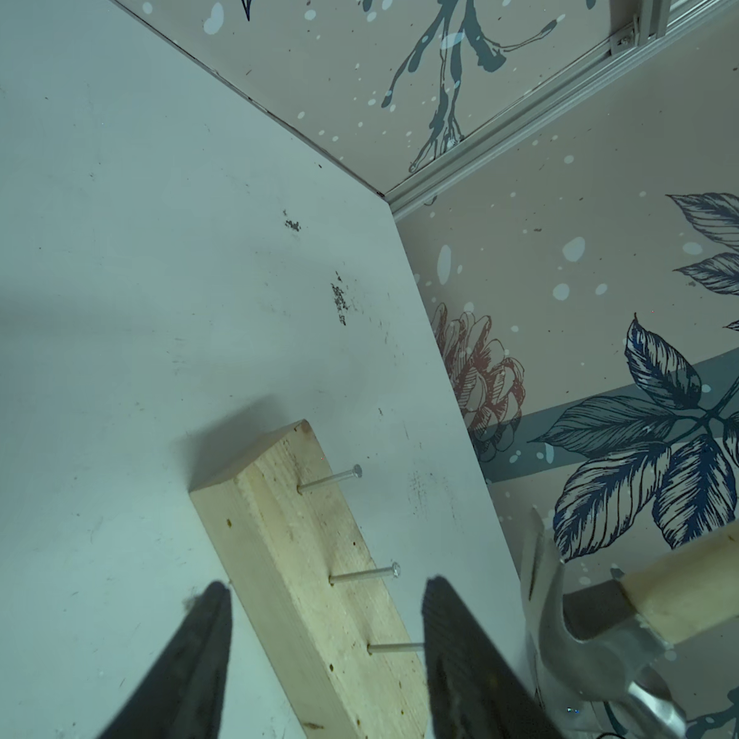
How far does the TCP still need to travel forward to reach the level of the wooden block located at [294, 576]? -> Close to 8.9 cm.
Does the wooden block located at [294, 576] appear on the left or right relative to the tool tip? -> Left, as far as I can tell.
